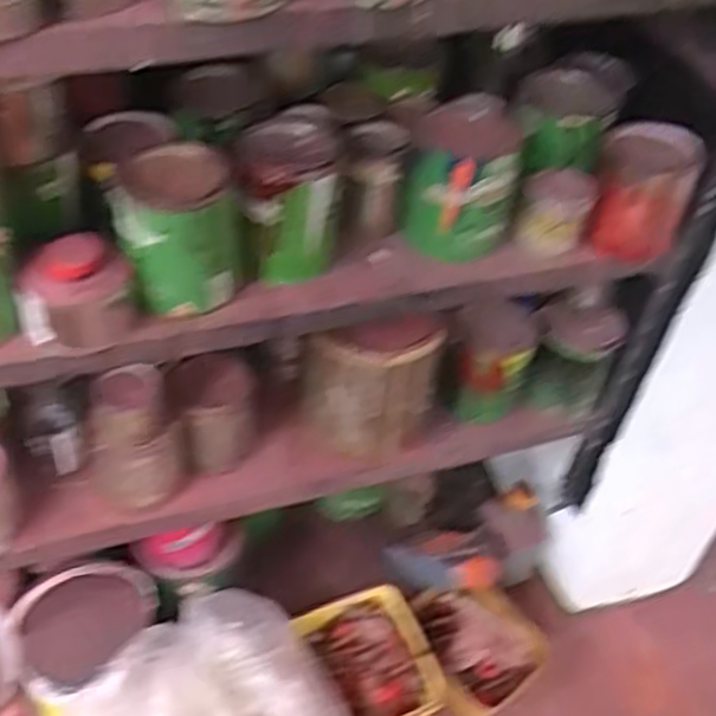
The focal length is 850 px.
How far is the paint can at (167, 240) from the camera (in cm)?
78.9
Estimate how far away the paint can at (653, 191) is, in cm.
90.2
